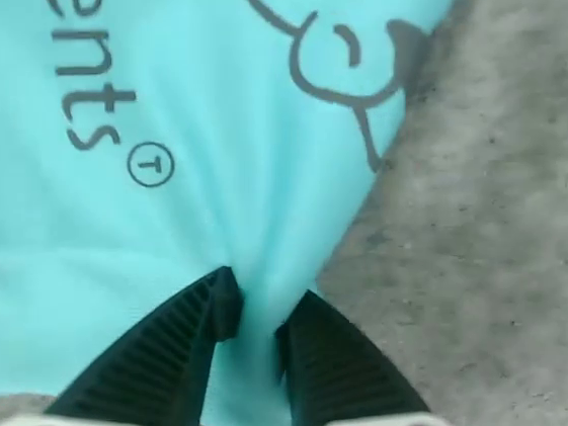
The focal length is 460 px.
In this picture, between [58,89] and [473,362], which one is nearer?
[58,89]

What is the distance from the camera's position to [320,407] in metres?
0.08

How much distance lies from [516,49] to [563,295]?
10.1 cm

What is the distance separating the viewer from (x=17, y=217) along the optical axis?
0.14 meters

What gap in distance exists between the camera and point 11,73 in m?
0.13

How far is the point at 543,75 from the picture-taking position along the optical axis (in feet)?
0.49

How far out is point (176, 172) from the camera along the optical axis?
13.7 centimetres

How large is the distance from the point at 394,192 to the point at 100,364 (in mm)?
108

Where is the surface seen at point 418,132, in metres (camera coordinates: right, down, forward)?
(0.045, -0.027, 0.151)

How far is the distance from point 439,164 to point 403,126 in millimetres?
19

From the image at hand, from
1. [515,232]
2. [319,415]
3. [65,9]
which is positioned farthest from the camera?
[515,232]

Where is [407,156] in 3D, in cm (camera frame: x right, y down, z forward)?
(4.2, -1.9, 15.4)

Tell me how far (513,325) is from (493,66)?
0.343 ft

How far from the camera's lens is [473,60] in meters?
0.14

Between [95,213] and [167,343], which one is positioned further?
[95,213]

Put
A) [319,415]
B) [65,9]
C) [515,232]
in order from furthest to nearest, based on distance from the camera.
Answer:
[515,232] → [65,9] → [319,415]

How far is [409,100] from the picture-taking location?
0.15 m

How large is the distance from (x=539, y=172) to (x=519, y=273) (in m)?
0.04

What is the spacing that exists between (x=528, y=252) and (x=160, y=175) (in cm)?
13.9

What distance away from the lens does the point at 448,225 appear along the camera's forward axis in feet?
0.55

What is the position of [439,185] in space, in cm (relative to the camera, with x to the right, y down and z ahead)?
(5.4, -1.0, 16.0)

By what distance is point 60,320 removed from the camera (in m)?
0.15

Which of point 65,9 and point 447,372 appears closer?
point 65,9
